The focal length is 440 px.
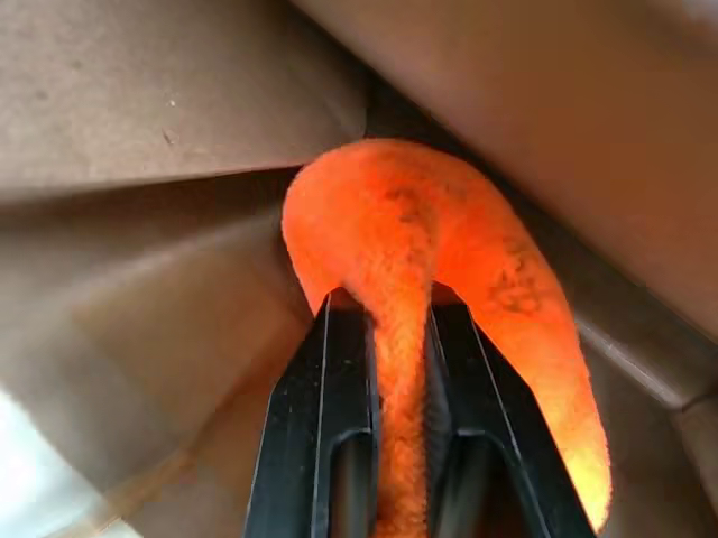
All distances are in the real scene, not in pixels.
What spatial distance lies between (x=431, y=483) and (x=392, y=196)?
0.050 metres

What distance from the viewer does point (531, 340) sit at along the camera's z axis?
0.094m

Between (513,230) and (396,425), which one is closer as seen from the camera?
(396,425)

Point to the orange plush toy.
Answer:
(449,269)

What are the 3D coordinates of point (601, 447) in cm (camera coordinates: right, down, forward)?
(5.3, 3.8, 9.3)

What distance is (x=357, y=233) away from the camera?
82mm

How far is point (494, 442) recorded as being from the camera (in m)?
0.059

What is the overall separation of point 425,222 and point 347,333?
0.092 ft

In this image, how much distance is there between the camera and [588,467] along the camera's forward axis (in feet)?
0.286

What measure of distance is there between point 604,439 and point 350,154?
0.272 ft

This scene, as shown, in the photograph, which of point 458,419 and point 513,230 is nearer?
point 458,419

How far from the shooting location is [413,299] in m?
0.074

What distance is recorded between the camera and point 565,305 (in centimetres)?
10.3

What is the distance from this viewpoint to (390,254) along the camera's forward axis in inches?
3.05

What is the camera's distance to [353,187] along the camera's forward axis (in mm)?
89

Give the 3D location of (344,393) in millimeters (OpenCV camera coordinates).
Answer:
(-1, 18, 63)
